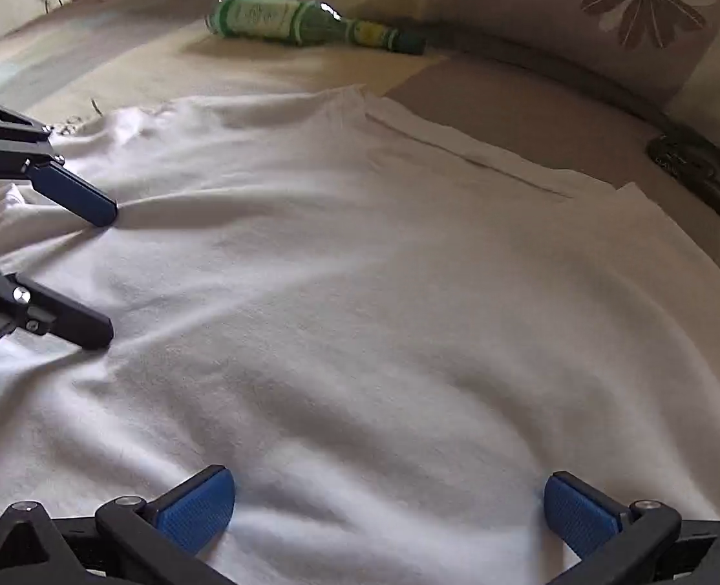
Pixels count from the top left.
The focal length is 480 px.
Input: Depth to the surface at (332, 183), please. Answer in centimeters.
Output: I'd estimate 25.5 cm.
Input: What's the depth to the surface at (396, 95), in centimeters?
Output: It's 33.2 cm away.
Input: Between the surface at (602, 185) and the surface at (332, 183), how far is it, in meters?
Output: I get 0.154 m.
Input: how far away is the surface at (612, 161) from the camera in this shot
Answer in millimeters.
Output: Around 282 mm.
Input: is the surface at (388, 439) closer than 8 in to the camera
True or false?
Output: True.
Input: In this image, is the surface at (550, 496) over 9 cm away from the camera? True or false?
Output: True.
